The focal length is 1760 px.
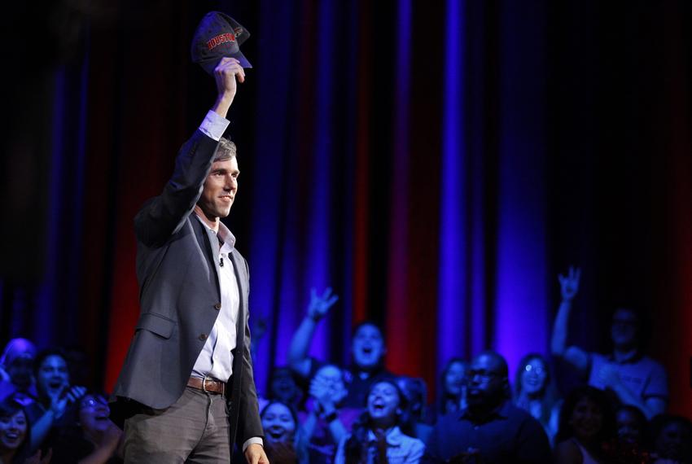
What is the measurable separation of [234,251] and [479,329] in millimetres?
7774

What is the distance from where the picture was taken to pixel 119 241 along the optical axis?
40.7 feet

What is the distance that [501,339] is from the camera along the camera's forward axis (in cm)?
1184

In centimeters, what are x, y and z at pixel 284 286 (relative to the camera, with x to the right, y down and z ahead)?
(-44, 39, 1255)

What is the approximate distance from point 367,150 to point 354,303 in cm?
121

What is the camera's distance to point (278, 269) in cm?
1271

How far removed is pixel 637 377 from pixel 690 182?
2.77 m

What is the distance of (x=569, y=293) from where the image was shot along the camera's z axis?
10.3m

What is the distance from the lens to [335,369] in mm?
9297

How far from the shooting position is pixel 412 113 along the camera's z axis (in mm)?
12664

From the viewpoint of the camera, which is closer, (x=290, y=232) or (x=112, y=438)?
(x=112, y=438)

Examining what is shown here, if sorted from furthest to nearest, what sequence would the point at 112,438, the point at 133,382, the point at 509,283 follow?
the point at 509,283
the point at 112,438
the point at 133,382

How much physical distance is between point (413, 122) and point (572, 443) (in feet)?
17.5

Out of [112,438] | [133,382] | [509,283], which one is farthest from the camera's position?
[509,283]

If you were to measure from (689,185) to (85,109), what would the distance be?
4412 mm

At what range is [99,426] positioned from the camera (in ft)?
24.3

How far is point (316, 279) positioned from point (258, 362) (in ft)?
3.30

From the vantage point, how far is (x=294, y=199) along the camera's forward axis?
42.0 feet

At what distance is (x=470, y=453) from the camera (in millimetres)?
7340

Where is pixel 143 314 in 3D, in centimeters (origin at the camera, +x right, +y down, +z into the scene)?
(-44, 18, 384)

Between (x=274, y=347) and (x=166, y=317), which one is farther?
(x=274, y=347)

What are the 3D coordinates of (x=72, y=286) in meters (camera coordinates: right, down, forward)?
(-1.99, 0.39, 12.77)

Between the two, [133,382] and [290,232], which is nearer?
[133,382]
